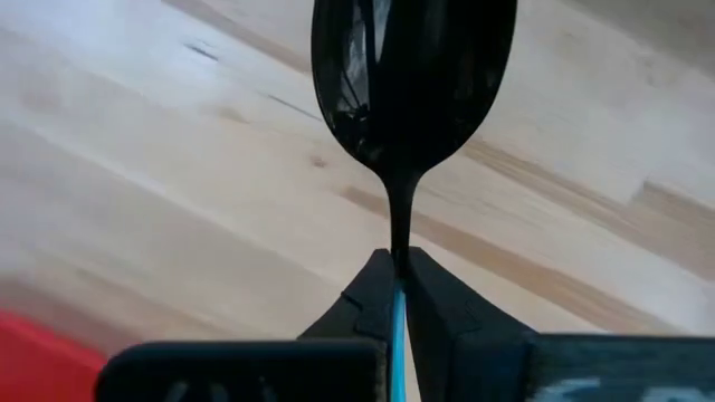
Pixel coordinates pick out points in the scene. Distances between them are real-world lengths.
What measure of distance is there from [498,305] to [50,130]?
0.795 feet

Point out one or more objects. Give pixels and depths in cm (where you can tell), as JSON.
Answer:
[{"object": "teal handle", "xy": [396, 324]}, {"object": "dark bowl", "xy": [413, 77], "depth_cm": 8.9}]

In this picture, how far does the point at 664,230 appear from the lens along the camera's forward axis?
0.533ft

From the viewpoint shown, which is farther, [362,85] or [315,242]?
[315,242]

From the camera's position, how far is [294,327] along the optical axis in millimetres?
199

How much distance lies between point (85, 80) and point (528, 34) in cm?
20.2

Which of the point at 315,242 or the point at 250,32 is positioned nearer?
the point at 250,32

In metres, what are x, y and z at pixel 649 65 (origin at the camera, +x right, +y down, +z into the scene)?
(0.115, -0.054, 0.144)

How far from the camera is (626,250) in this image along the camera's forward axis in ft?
0.548

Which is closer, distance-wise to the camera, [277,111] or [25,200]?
[277,111]

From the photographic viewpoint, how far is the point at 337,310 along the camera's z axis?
0.221ft

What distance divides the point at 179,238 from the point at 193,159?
0.045 meters

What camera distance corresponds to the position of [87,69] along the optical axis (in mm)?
170

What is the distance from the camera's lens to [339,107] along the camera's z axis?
9.3 cm

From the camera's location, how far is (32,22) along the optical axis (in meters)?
0.166

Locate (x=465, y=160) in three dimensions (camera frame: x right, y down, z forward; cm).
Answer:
(4.6, -1.8, 16.3)

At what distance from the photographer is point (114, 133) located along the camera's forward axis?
0.582ft

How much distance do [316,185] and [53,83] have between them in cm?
13.7
